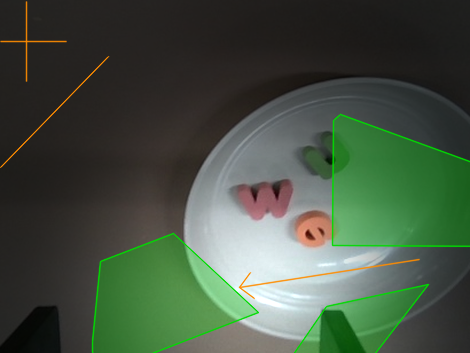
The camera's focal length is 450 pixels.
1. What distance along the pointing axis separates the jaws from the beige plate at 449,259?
approx. 13.6 cm
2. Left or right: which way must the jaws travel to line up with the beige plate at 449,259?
right
